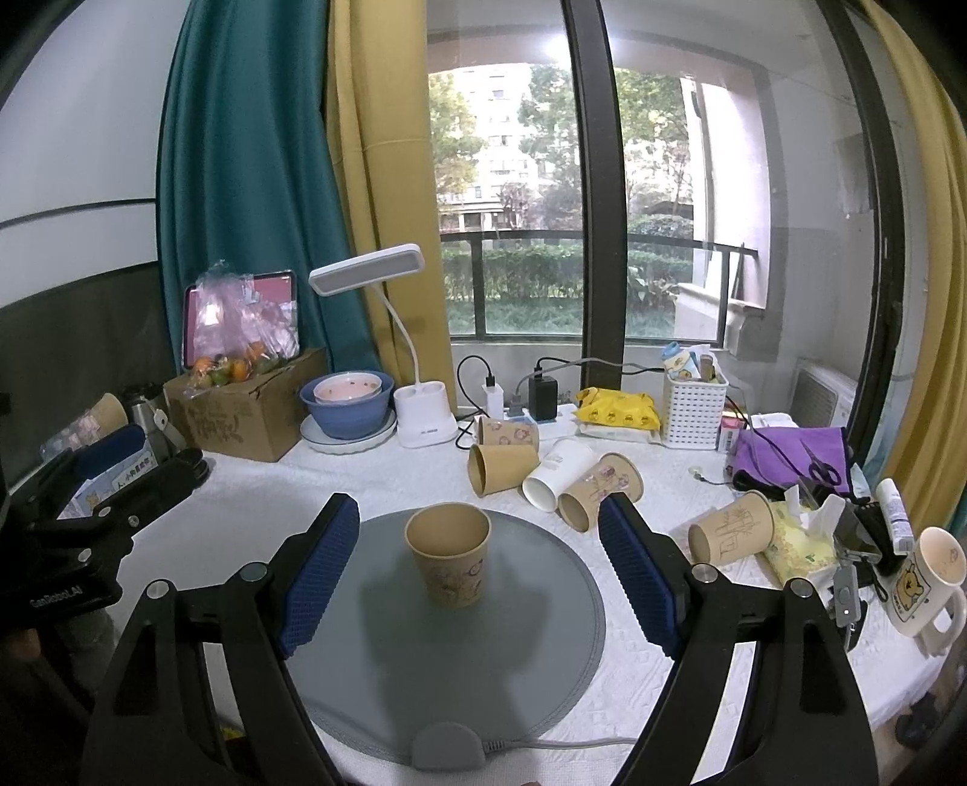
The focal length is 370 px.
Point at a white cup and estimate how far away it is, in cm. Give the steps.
Position in the image: (569, 459)
Edges: (531, 504), (584, 442)
Apparent size = sqrt((584 - 531)^2 + (504 - 442)^2) = 82 px
True size: about 10.2 cm
Distance = focal length * true size / apparent size = 370 * 10.2 / 82 = 46.0 cm
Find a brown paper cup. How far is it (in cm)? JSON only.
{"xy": [448, 535], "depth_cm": 33.1}
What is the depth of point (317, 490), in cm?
48.8
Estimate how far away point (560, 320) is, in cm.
198.3
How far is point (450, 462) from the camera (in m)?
0.56
